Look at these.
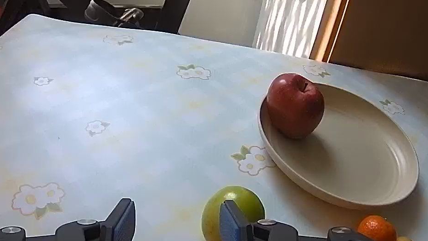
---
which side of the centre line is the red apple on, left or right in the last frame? right
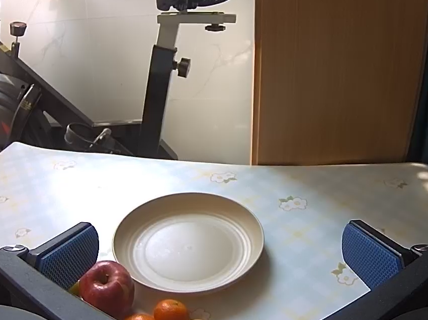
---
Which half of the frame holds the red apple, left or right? left
